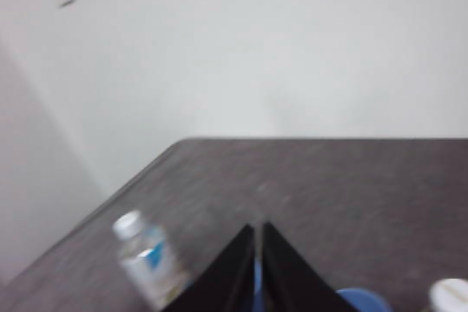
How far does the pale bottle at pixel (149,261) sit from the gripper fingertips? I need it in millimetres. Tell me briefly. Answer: The separation between the fingertips and the pale bottle at pixel (149,261) measures 393 mm.
